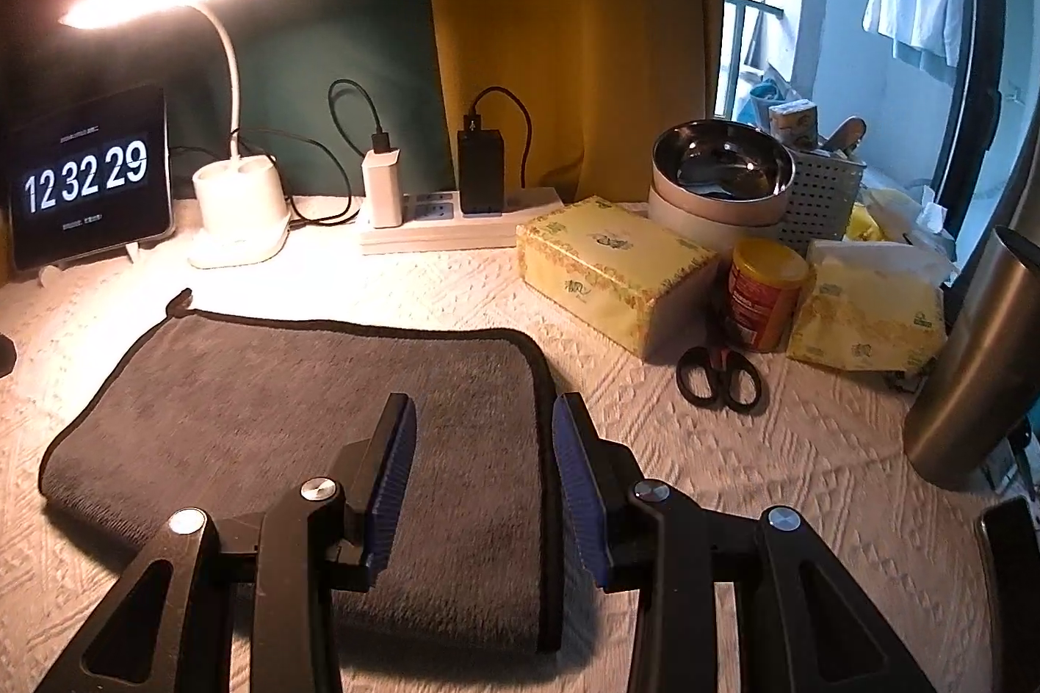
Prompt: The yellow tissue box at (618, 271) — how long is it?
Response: 0.139 m

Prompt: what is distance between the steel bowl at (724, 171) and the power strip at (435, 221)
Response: 0.251 m

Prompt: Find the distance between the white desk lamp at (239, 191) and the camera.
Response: 0.381 m

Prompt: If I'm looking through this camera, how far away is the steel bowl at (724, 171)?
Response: 0.331 m

